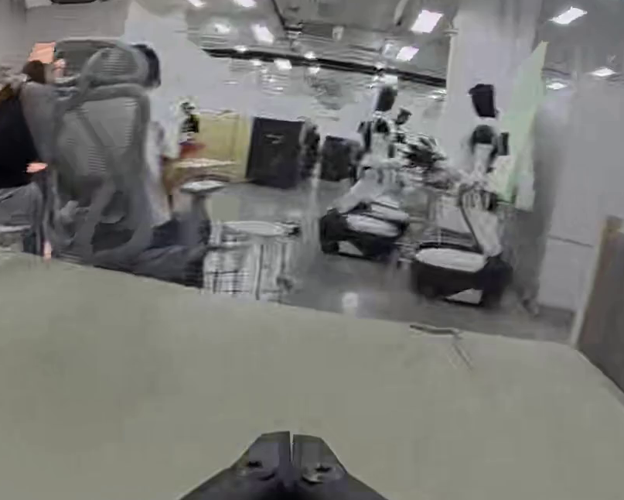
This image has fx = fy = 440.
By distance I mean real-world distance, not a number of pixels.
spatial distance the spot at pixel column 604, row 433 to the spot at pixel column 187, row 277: 1.47 m
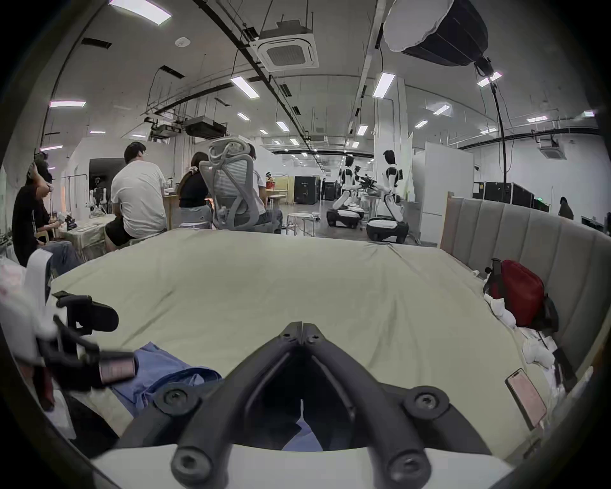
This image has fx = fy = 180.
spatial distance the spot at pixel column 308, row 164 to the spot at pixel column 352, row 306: 7.68 m
